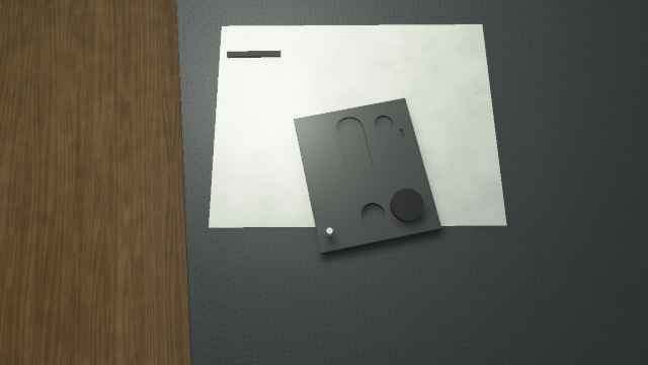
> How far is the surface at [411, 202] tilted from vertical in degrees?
90°
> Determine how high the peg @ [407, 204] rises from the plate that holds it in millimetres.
10 mm
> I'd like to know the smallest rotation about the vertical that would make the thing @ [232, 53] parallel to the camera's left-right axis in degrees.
1°
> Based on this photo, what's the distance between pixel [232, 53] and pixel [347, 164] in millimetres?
266 mm
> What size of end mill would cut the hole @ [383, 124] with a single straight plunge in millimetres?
28 mm
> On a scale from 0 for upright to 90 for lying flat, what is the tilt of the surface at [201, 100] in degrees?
90°
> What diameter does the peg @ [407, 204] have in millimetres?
47 mm
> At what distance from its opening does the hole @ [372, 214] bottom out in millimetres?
8 mm
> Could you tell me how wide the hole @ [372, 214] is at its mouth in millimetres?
34 mm
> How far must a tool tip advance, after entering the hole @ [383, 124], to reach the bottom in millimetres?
5 mm
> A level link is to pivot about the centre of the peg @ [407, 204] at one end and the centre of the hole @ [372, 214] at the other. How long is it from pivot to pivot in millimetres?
50 mm
